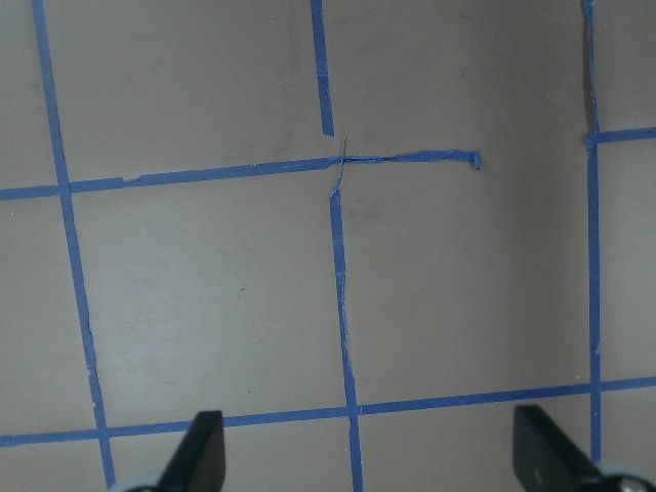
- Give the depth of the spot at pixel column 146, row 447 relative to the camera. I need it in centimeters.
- 46.6 centimeters
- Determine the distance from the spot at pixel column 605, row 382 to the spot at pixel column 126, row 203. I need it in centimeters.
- 48.7 centimeters
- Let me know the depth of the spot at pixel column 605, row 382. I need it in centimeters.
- 46.3 centimeters
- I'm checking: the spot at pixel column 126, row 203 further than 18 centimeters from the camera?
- yes
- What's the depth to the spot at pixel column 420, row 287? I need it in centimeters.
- 44.9 centimeters
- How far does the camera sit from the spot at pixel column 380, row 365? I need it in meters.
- 0.458 meters
